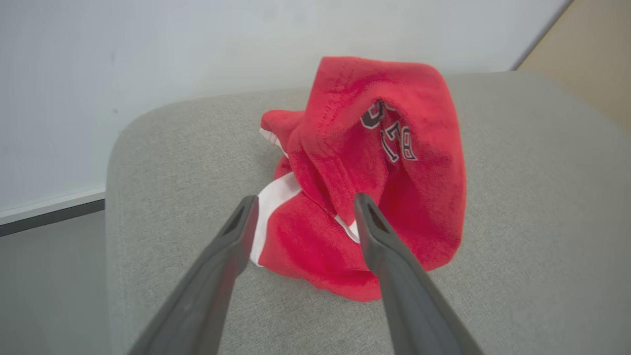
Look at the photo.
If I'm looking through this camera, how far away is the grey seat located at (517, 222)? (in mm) 263 millimeters
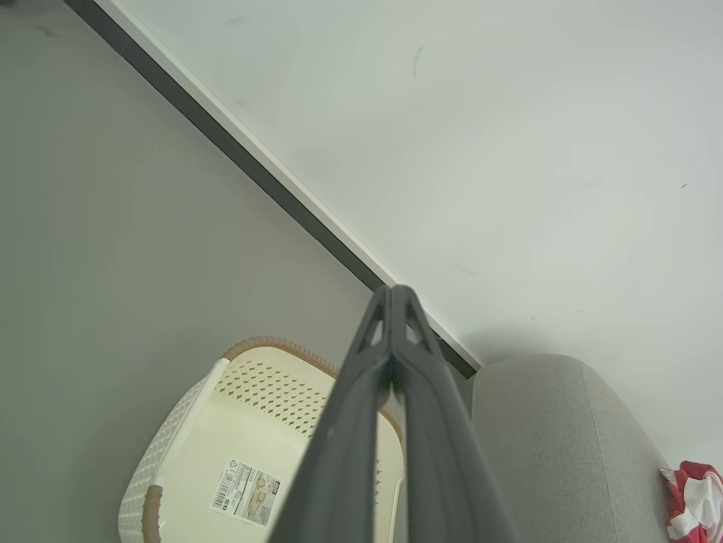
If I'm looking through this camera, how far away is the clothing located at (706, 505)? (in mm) 466 millimeters
